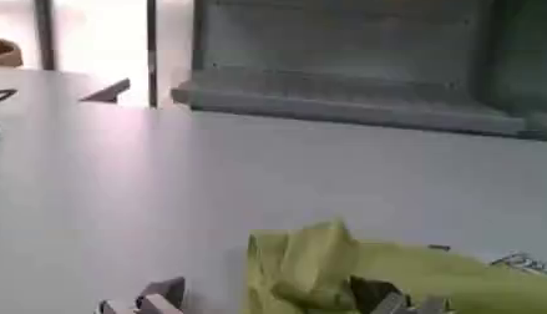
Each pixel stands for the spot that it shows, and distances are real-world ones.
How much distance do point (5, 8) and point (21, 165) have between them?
1.68 m

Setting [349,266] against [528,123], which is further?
[528,123]

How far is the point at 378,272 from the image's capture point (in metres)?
0.25

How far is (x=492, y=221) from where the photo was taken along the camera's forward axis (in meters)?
0.35

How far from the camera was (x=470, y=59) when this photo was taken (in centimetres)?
138.2

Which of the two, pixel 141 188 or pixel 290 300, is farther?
pixel 141 188

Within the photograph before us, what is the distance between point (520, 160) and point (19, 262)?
54.3 centimetres

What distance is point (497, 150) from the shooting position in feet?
1.83

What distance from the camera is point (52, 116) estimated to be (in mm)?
519

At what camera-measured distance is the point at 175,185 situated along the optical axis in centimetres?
35.5

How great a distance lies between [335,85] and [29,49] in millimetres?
1309

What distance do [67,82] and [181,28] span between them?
759mm

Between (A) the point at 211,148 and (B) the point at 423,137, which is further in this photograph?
(B) the point at 423,137

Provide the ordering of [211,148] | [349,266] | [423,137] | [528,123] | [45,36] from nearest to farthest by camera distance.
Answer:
[349,266] < [211,148] < [423,137] < [528,123] < [45,36]

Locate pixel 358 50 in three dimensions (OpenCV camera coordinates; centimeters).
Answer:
(27.2, -34.4, 138.5)

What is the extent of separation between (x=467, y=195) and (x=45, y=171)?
39.1 centimetres

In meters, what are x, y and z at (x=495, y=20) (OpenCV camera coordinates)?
(0.654, -0.402, 1.292)

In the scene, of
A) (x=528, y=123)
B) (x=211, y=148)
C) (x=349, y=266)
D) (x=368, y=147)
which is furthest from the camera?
(x=528, y=123)

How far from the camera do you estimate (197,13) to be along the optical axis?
1.34 meters

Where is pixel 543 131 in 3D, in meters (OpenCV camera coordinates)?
(0.629, -0.058, 1.008)

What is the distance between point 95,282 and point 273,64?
4.101ft

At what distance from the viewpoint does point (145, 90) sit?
1.69 metres

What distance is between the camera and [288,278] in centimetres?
21.2
